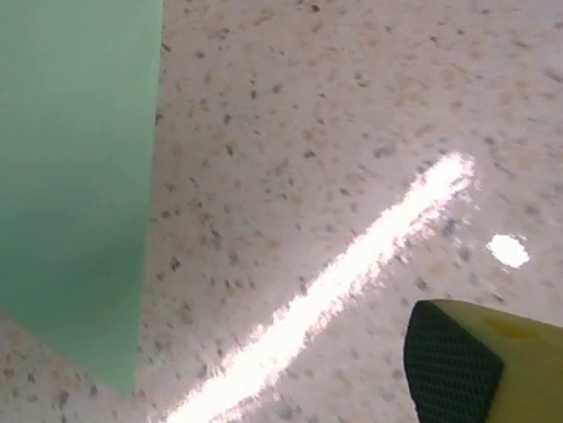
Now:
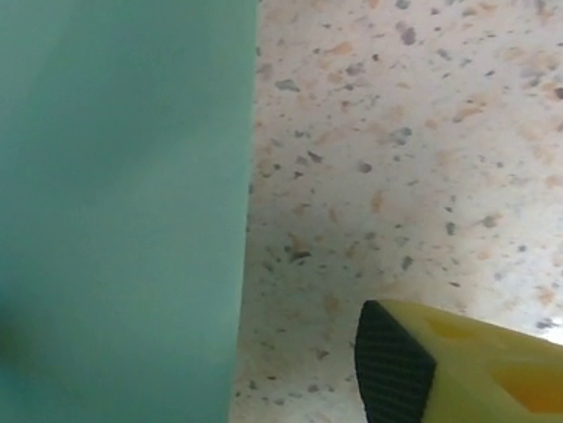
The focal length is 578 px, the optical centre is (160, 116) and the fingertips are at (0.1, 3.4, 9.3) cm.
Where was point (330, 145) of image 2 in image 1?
[176, 39]
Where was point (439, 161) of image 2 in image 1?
[246, 50]
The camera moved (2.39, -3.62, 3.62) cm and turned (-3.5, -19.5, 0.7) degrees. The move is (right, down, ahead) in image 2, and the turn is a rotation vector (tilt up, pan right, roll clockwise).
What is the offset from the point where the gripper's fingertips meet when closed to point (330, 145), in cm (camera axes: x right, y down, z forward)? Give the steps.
In image 1: (176, 39)
Lens distortion: small
With the camera's turn undone = (176, 39) rotated by (3.5, 19.5, -0.7) degrees = (383, -6)
Shift in y = -6 - 145 = -151 px
Pixels from centre = -6 - 116 = -122 px
Depth = (focal length · move down - pixels from centre · move ahead) / shift = (578 · (-3.62) - (-122) · 3.62) / (-151) = (-2092.36 - (-441.64)) / (-151) = -1650.72 / (-151) = 10.9 cm
Right of the camera = (x - centre x) · depth / focal length = (330 - 160) · 10.9 / 578 = 3.2 cm
Down from the camera = (y - centre y) · depth / focal length = (145 - 116) · 10.9 / 578 = 0.5 cm
From the fingertips = (right, down, depth) - fingertips = (3.2, 0.5, 10.9) - (0.1, 3.4, 9.3) = (3.1, -2.9, 1.6) cm
Would the fingertips close on that exact spot? no
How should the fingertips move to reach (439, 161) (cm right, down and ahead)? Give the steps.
In image 1: (246, 50)
Lens distortion: small
With the camera's turn undone = (246, 50) rotated by (3.5, 19.5, -0.7) degrees = (468, 1)
Shift in y = 1 - 161 = -160 px
Pixels from centre = 1 - 116 = -115 px
Depth = (focal length · move down - pixels from centre · move ahead) / shift = (578 · (-3.62) - (-115) · 3.62) / (-160) = (-2092.36 - (-416.3)) / (-160) = -1676.06 / (-160) = 10.5 cm
Right of the camera = (x - centre x) · depth / focal length = (439 - 160) · 10.5 / 578 = 5.1 cm
Down from the camera = (y - centre y) · depth / focal length = (161 - 116) · 10.5 / 578 = 0.8 cm
From the fingertips = (right, down, depth) - fingertips = (5.1, 0.8, 10.5) - (0.1, 3.4, 9.3) = (5.0, -2.6, 1.2) cm
Would the fingertips close on that exact spot? no
